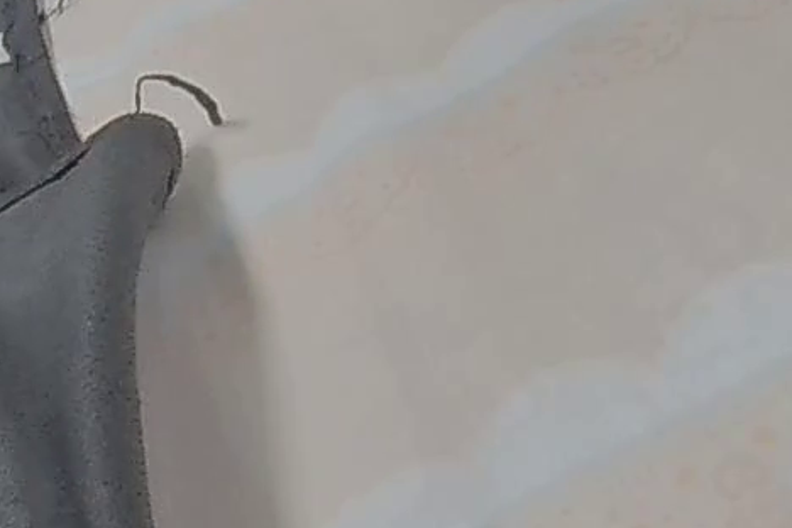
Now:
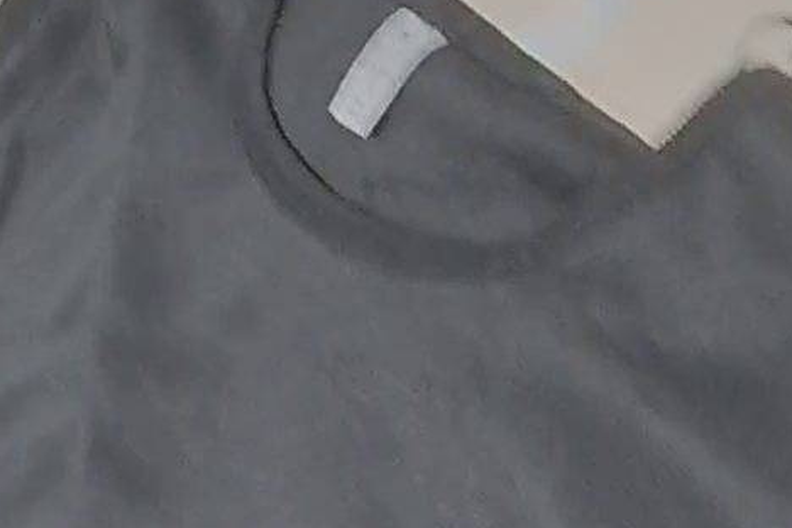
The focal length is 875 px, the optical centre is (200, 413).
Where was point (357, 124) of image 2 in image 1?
out of view
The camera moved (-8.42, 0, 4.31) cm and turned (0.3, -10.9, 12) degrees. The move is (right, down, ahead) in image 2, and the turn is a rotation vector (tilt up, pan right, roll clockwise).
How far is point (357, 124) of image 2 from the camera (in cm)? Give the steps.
Same point in image 1: out of view, so can't triangulate
Depth ≈ 20.7 cm
